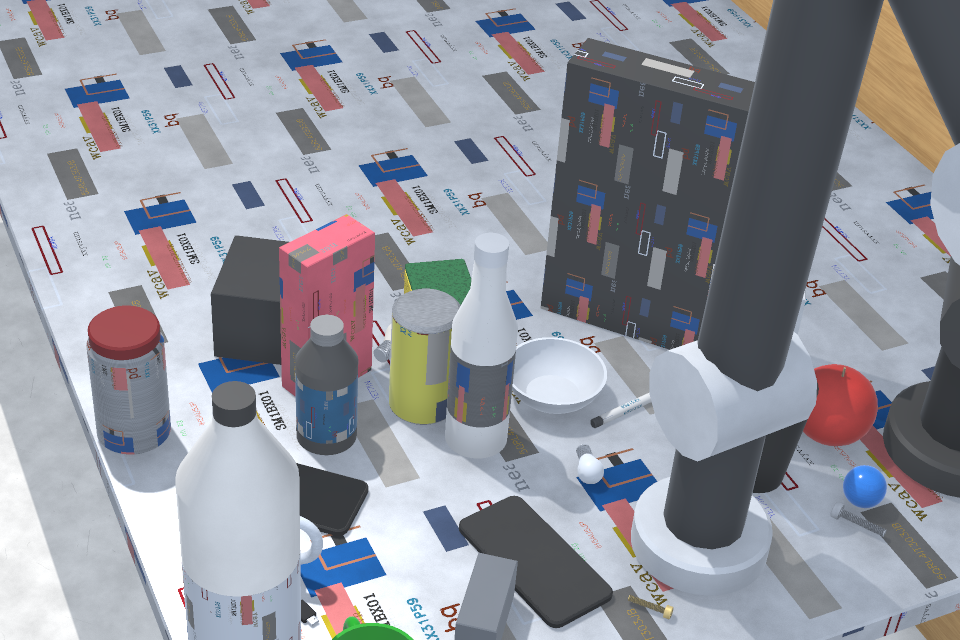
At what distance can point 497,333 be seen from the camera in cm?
142.0

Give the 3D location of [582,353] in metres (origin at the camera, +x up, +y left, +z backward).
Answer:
(-0.034, -0.103, -1.598)

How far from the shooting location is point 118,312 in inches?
56.60

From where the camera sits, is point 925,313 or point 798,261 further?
point 925,313

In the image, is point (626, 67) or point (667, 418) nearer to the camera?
point (667, 418)

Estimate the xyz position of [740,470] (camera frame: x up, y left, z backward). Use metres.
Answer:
(-0.126, -0.218, -1.331)

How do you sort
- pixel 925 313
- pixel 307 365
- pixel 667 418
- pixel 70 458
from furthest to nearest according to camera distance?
pixel 70 458 > pixel 925 313 > pixel 307 365 > pixel 667 418

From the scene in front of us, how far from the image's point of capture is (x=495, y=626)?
1.29 m

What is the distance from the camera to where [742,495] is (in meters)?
1.35

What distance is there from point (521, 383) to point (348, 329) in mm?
184

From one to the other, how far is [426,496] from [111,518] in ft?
3.08

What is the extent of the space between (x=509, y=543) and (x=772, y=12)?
0.55 meters

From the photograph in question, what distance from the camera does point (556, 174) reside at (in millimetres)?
1585

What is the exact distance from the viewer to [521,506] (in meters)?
1.45

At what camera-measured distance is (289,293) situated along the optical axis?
1485mm

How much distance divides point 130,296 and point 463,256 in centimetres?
36.2

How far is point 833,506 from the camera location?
1468 millimetres
